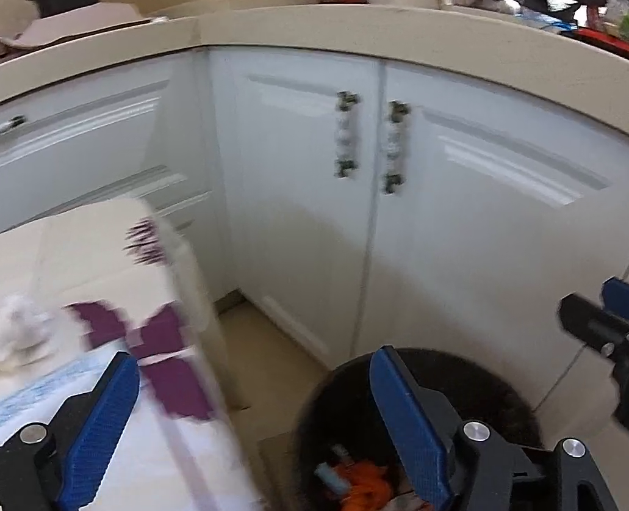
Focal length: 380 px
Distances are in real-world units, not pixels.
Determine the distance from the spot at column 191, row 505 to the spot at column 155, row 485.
0.020 metres
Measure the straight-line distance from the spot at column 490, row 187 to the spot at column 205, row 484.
0.388 metres
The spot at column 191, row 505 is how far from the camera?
0.128 metres
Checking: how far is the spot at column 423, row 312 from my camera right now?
0.536 metres
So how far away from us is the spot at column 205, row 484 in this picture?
0.137 metres
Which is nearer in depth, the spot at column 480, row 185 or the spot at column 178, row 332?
the spot at column 178, row 332
